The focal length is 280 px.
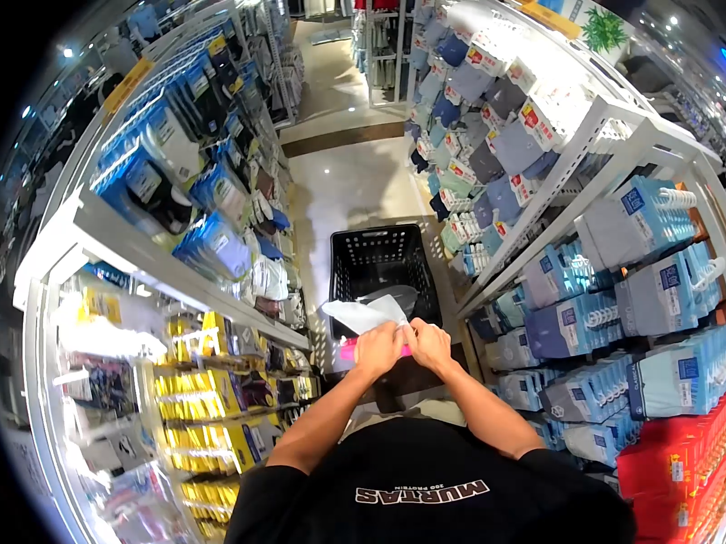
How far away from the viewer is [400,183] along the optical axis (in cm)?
201.5

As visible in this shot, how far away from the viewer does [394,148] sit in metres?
2.07

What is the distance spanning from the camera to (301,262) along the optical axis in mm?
1882

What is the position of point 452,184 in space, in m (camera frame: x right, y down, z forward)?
(0.368, -0.377, 1.091)

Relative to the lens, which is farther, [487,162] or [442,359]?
[487,162]

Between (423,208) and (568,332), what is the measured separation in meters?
1.48

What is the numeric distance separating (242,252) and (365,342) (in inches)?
17.43

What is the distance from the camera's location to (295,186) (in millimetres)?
2207

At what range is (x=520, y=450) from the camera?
32.4cm

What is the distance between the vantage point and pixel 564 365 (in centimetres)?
70.5

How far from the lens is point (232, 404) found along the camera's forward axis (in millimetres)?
483

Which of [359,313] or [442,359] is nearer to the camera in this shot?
[442,359]

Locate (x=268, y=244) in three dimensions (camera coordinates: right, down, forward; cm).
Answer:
(-37.4, -10.8, 104.7)

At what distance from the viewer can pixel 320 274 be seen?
1879mm

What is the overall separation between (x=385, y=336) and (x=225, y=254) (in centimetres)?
46.8

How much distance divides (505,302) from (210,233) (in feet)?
3.08

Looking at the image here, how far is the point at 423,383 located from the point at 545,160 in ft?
4.89

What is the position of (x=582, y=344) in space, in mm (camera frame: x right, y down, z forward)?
(454, 148, 432)

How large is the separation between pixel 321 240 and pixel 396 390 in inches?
43.78

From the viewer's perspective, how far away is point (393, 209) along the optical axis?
1946 mm
